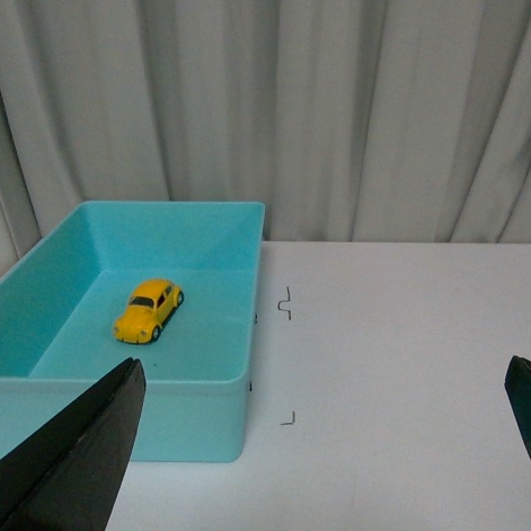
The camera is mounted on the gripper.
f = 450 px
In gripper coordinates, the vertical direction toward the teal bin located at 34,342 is down.
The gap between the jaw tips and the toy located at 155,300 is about 40.7 centimetres.
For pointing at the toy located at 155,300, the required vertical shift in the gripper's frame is down.
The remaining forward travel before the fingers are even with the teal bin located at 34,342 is 27.7 centimetres.
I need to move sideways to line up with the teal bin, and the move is 25.5 centimetres to the left.
